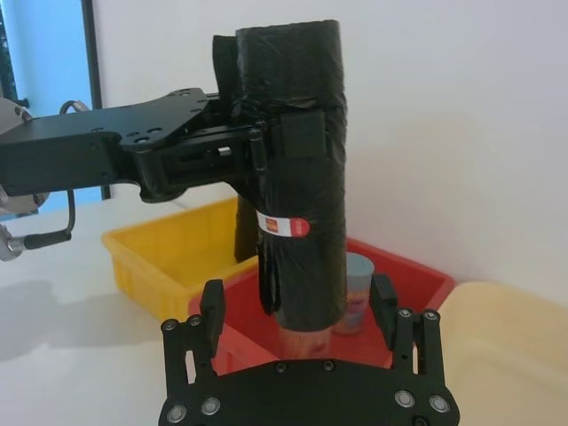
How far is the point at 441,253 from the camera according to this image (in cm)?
41.2

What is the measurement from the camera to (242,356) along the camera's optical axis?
0.268 meters

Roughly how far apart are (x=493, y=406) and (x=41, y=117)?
41.5cm

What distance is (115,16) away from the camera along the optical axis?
2.328 feet

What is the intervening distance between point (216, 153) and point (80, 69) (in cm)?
103.6

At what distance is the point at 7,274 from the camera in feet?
1.458

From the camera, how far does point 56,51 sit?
101.1 centimetres

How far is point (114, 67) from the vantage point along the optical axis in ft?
2.499

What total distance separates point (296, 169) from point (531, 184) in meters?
0.300

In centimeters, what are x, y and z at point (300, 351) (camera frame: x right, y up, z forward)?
(1.3, -11.9, 30.0)

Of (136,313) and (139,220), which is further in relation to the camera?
(139,220)

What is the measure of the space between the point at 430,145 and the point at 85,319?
43.3cm

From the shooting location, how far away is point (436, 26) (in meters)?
0.350

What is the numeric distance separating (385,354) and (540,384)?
151 mm

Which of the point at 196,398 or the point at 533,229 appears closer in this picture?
the point at 196,398

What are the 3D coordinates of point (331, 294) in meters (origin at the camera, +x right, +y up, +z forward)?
(0.025, -0.045, 0.193)

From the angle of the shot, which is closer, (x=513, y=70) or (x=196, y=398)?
(x=196, y=398)

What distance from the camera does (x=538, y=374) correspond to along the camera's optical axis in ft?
1.163

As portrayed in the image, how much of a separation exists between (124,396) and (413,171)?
1.232ft

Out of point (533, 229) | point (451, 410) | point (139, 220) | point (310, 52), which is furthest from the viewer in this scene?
point (139, 220)

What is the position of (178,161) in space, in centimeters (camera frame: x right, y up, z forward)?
(-4.1, 2.0, 13.5)

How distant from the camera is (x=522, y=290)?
365mm

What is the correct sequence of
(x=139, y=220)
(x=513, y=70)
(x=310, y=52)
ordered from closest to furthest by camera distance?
1. (x=310, y=52)
2. (x=513, y=70)
3. (x=139, y=220)
